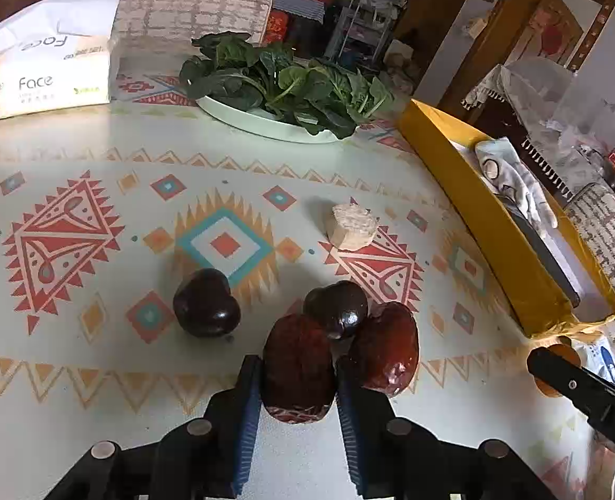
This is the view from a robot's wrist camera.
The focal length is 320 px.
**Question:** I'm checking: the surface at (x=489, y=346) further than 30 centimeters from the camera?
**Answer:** no

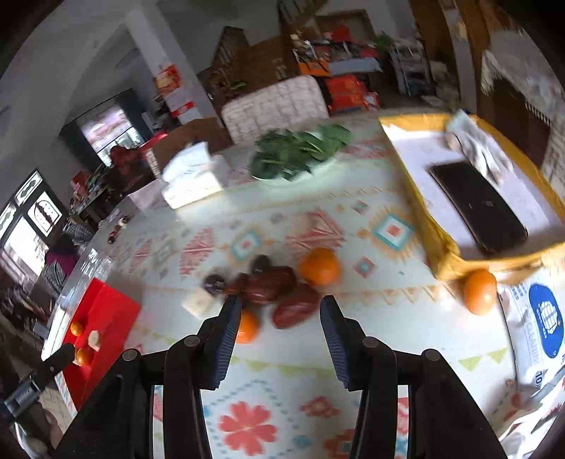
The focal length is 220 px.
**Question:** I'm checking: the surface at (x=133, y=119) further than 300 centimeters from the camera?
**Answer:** yes

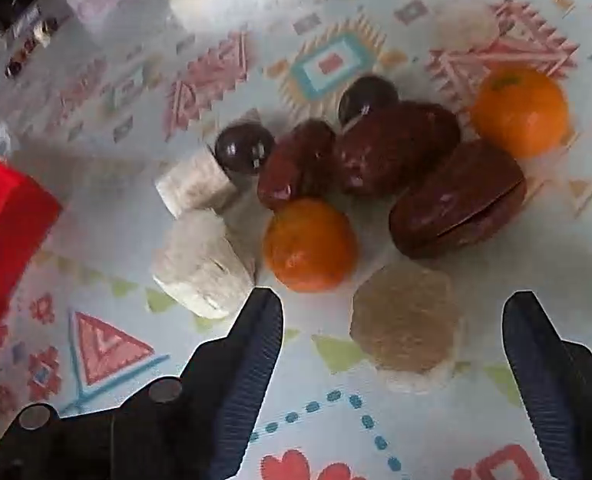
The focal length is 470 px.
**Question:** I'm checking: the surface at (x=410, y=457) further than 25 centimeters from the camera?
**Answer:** no

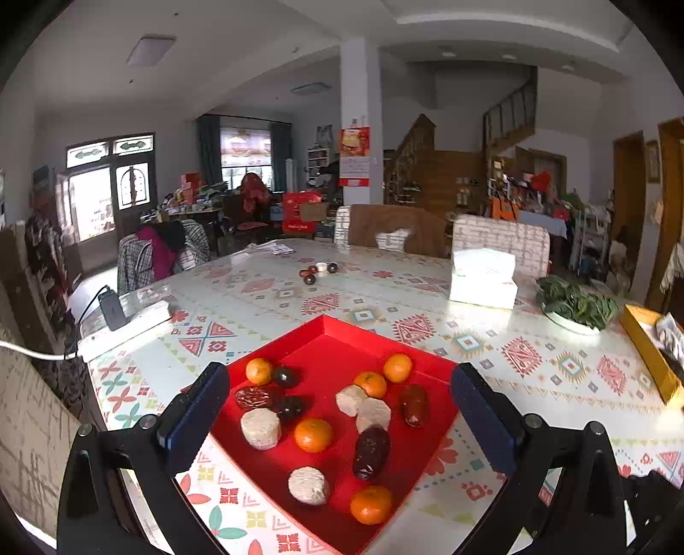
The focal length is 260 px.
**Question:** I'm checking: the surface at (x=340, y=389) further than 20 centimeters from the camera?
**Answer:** yes

